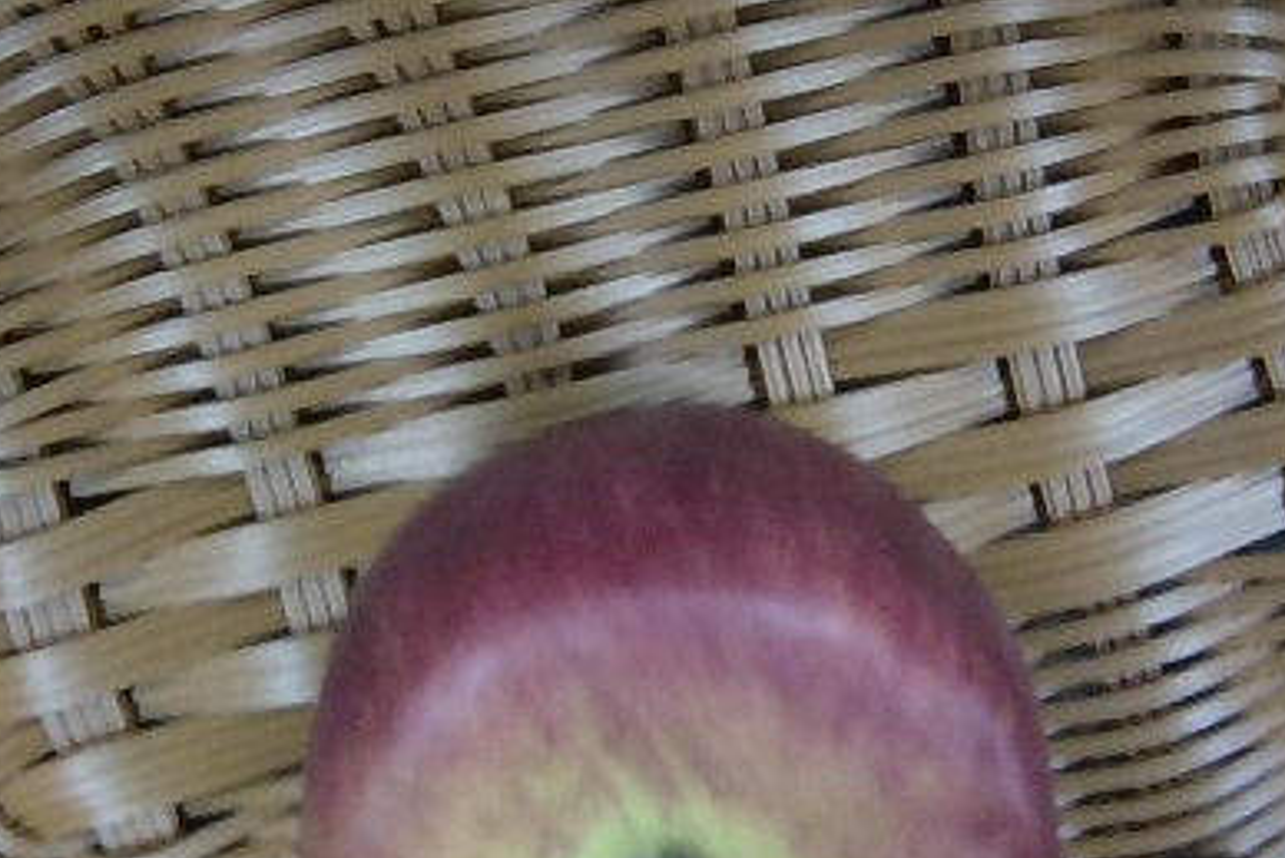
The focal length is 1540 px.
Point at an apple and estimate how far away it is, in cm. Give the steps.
Location: (677, 846)
Opposite edges: (309, 771), (1048, 771)
Span in the image = 1048 - 309 = 739 px
Real span ~ 6.7 cm
Depth = focal length * real span / span in the image = 1540 * 6.7 / 739 = 14.0 cm
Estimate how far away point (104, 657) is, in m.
0.198
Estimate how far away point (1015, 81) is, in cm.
18.6
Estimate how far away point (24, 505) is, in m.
0.193
